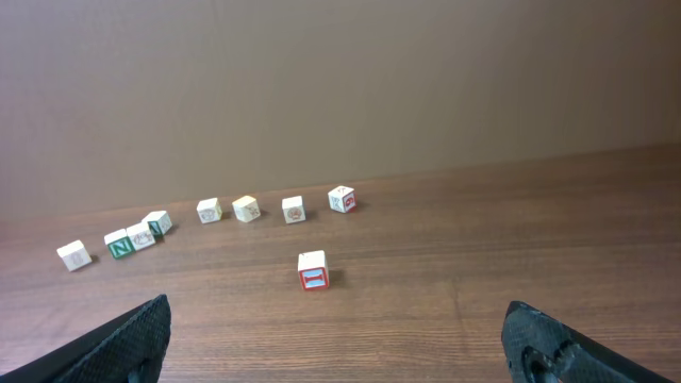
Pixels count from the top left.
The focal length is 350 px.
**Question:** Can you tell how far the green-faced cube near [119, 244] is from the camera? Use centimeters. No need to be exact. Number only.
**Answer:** 51

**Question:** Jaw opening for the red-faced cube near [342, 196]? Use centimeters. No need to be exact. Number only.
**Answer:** 4

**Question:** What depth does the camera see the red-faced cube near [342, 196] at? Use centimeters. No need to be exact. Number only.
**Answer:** 52

